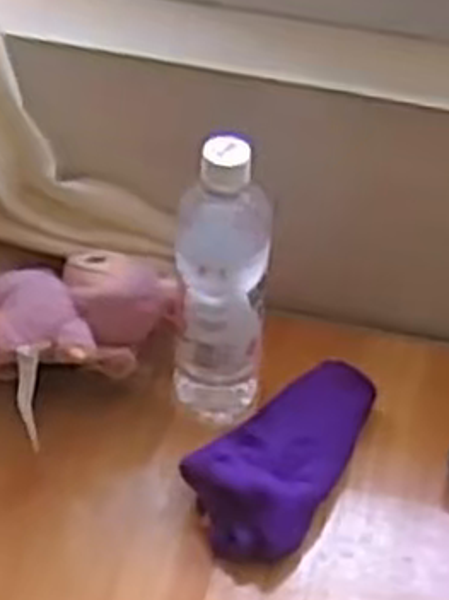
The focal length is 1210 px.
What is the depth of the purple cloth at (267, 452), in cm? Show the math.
Opposite edges: (200, 512), (375, 389)
Physical size ≈ 15.3 cm
Size in pixels = √((375 - 200)² + (512 - 389)²) = 214 px
Distance = focal length · physical size / size in pixels = 1210 · 15.3 / 214 = 86.5 cm
